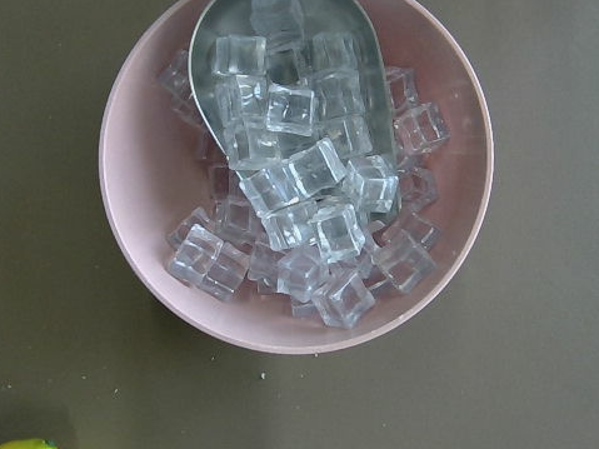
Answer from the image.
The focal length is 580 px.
camera depth of the spot at pixel [256, 330] (mm) = 309
pixel of the scoop = [266, 58]
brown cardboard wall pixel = No brown cardboard wall in view
pink bowl (x, y) = [140, 198]
